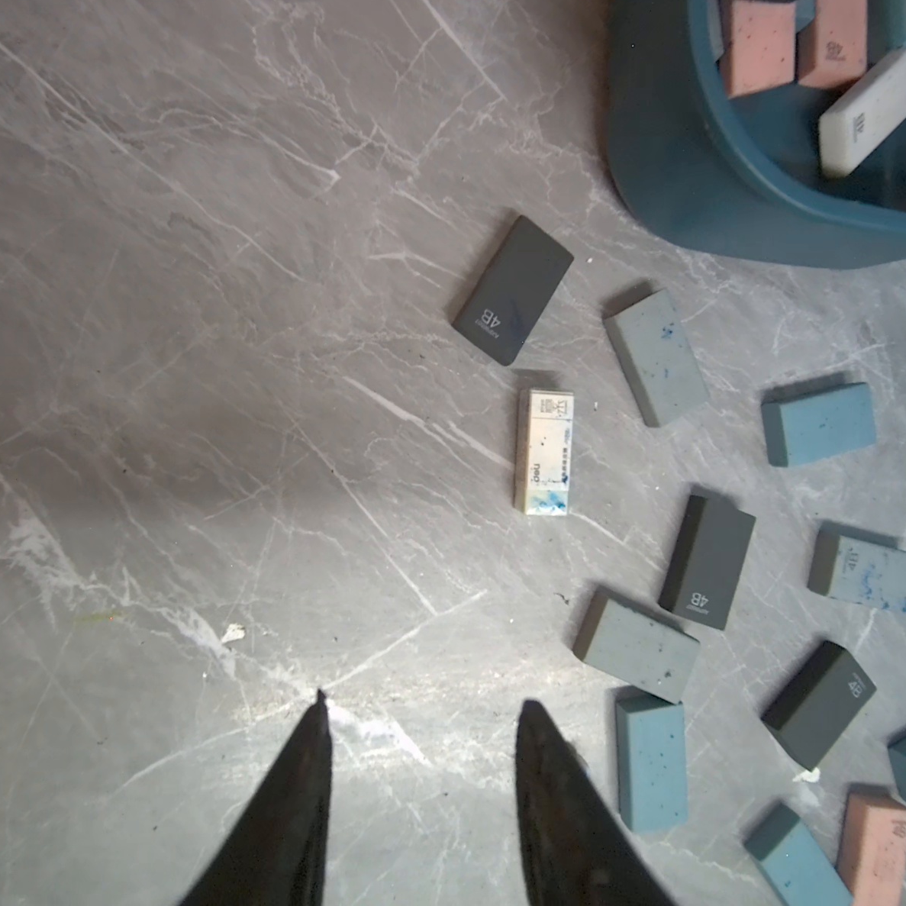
Question: In a horizontally flipped copy of this photo, which side would the pink eraser at pixel (757, 64) be on compared with the dark eraser at pixel (513, 293), left or right?
Answer: Left

Question: Wedging a spacer between the dark eraser at pixel (513, 293) and the pink eraser at pixel (757, 64), should it be placed just left or right of the pink eraser at pixel (757, 64) in the image?
Answer: Left

